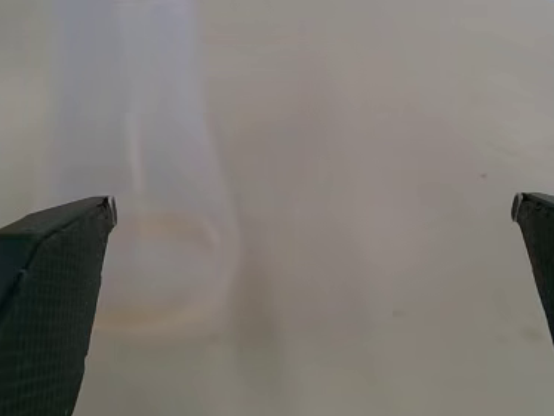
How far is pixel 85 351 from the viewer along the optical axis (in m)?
0.090

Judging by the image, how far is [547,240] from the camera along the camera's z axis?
91 mm

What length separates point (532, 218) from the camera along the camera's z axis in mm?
97

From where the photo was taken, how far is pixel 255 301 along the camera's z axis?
227 millimetres

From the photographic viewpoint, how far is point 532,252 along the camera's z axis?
0.098 m

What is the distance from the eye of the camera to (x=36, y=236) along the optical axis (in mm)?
74

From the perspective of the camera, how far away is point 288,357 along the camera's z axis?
0.677ft

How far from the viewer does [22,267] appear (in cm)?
6.9
